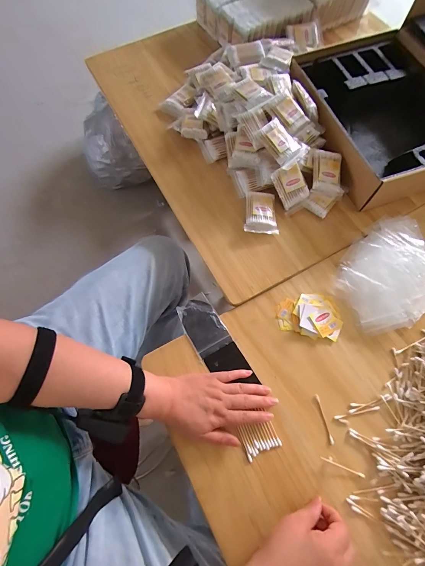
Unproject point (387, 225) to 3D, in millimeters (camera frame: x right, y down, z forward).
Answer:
(334, -111, 526)

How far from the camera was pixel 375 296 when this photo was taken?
1.535ft

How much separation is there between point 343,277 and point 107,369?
40.4 cm

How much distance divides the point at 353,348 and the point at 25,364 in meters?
0.462

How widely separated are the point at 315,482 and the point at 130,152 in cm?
115.9

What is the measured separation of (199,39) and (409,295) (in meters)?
0.934

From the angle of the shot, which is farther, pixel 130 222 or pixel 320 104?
pixel 130 222

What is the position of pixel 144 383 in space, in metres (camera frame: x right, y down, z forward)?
(-0.092, 0.135, 0.370)

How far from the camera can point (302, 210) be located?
539 millimetres

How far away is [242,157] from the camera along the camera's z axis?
1.803 feet

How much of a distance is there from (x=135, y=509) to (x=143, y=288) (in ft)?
1.164

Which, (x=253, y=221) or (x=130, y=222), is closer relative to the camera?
(x=253, y=221)

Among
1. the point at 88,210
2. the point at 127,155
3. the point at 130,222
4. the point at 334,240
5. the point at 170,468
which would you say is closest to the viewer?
the point at 334,240

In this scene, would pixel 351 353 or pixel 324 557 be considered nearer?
pixel 324 557

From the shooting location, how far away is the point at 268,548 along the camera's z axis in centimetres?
32.4

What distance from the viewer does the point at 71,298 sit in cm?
48.7

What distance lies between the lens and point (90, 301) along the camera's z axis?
0.487 m

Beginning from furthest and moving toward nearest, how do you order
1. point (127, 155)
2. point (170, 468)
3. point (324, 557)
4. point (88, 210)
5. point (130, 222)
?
point (88, 210), point (130, 222), point (127, 155), point (170, 468), point (324, 557)

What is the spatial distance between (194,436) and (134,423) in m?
0.168

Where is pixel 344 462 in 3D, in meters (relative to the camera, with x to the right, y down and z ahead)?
(0.191, 0.261, 0.400)

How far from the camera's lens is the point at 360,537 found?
0.375 meters

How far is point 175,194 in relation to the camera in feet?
1.989

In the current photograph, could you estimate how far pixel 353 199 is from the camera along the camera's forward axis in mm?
554
